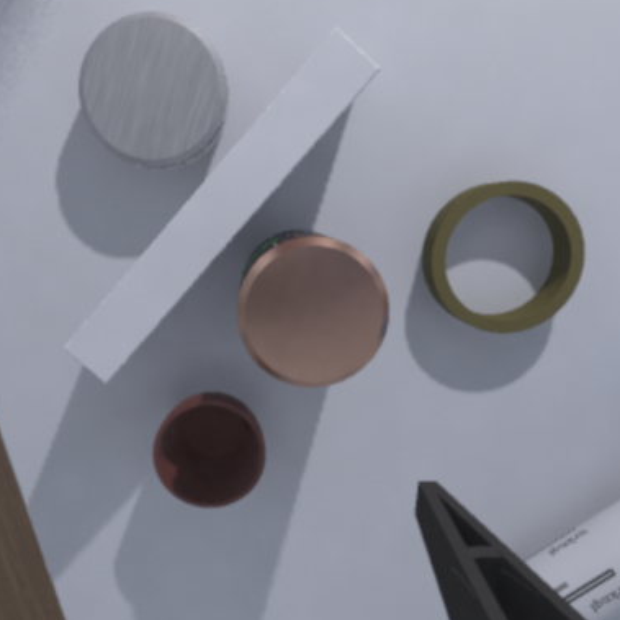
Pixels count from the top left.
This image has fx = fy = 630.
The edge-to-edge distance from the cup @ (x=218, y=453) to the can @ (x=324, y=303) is 4 cm.
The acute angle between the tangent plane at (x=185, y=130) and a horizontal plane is 0 degrees.
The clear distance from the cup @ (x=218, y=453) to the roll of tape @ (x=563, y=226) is 13 cm.
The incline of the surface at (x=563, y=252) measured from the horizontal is 89 degrees.
